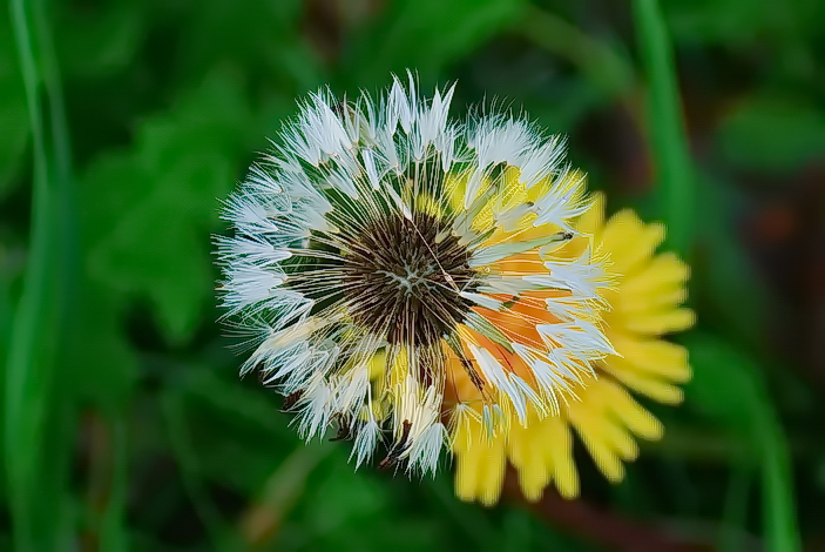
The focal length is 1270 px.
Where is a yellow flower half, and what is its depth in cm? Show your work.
Location: (603, 389)
Opposite edges: (491, 504), (674, 255)
Apparent size = sqrt((674 - 491)**2 + (504 - 255)**2) = 309 px
Physical size ~ 3.5 cm
Distance from the camera = focal length * physical size / apparent size = 1270 * 3.5 / 309 = 14.4 cm
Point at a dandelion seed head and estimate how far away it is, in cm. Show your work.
Location: (412, 271)
Opposite edges: (250, 176), (588, 374)
Apparent size = sqrt((588 - 250)**2 + (374 - 176)**2) = 392 px
Physical size ~ 4.0 cm
Distance from the camera = focal length * physical size / apparent size = 1270 * 4.0 / 392 = 13.0 cm
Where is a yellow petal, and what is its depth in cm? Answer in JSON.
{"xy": [630, 241], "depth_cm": 14.7}
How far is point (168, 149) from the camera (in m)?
0.17
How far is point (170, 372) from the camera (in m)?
0.19
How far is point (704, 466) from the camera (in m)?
0.20
